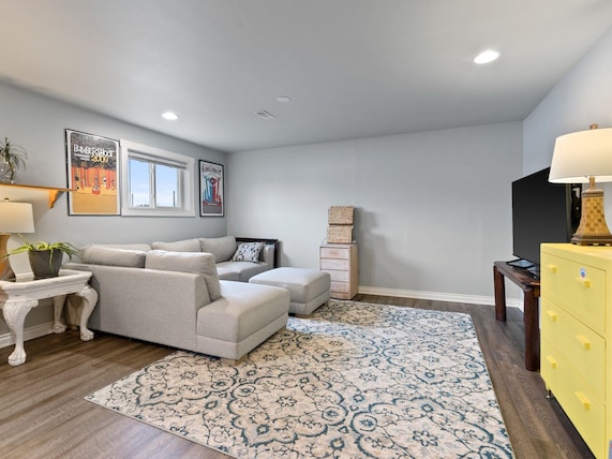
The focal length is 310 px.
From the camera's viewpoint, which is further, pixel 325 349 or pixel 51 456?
pixel 325 349

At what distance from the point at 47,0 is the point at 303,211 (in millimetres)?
3887

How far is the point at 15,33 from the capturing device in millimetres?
1961

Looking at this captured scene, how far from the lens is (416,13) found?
6.12 feet

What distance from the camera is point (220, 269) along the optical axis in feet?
13.3

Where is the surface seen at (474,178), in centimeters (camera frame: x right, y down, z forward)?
(223, -67, 418)

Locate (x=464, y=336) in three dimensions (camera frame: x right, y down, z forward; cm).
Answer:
(151, 102, 301)

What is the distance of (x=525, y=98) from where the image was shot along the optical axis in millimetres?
3195

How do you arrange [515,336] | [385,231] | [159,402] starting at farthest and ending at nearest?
[385,231]
[515,336]
[159,402]

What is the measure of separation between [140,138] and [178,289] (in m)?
2.59

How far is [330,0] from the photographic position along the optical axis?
173 centimetres

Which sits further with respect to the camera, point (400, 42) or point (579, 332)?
point (400, 42)

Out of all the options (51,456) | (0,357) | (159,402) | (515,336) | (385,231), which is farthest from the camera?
(385,231)

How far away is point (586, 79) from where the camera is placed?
2338mm

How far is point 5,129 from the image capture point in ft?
8.93

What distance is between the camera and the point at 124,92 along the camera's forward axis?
9.65ft

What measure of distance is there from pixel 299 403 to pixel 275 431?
0.90 ft

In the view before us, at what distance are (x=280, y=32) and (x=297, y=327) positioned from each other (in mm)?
2596

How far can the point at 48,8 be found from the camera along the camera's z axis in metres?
1.73

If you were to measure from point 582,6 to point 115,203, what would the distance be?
4.47 meters

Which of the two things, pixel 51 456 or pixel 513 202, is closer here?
pixel 51 456

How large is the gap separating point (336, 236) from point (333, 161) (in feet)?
4.06

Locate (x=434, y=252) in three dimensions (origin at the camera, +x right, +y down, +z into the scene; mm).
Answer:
(1799, 326, 4405)
